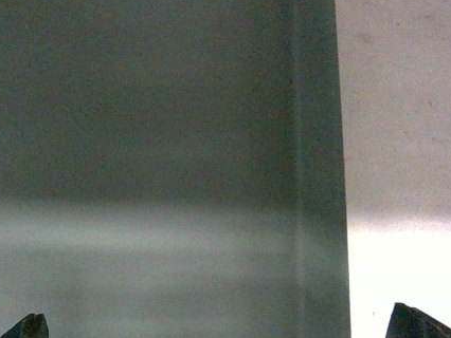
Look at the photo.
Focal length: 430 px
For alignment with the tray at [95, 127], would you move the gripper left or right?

left

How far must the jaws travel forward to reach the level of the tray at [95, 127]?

6 centimetres

